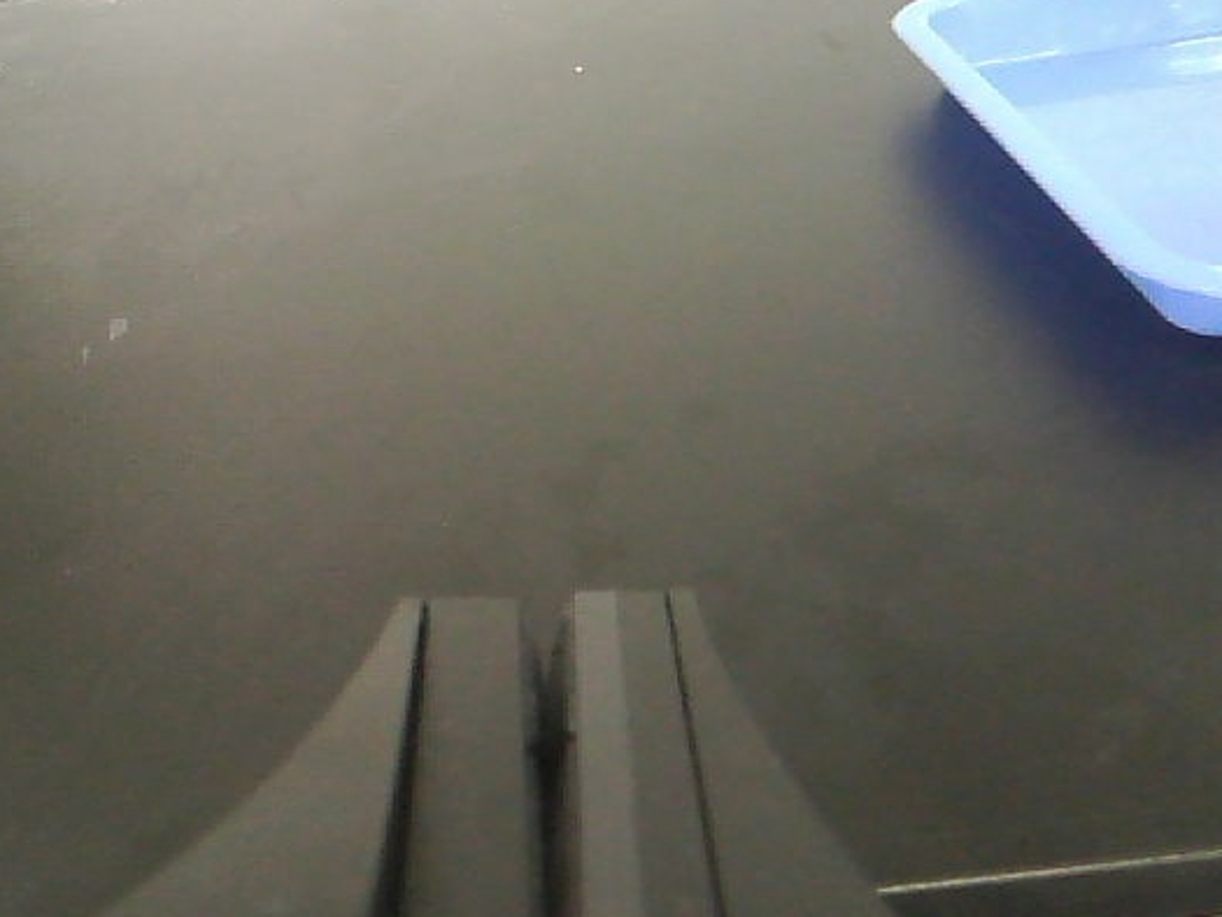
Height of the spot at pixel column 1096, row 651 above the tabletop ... 0 millimeters
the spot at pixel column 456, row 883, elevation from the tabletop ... 140 millimeters
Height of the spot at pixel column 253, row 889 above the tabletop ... 149 millimeters
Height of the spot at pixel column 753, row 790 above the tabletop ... 138 millimeters
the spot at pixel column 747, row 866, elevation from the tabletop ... 141 millimeters
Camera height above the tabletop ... 213 millimeters
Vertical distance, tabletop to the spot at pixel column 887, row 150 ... 0 millimeters
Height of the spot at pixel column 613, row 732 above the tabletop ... 137 millimeters
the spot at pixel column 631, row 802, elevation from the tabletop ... 139 millimeters
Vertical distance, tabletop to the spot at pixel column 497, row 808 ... 138 millimeters
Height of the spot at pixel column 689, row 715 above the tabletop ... 136 millimeters
